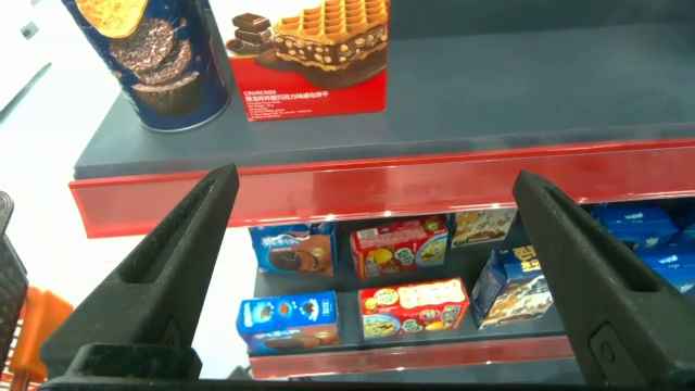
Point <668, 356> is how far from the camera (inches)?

2.5 inches

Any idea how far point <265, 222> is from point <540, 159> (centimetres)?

17.9 centimetres

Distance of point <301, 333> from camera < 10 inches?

no

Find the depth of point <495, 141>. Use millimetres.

223 millimetres

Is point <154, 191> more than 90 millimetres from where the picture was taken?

yes

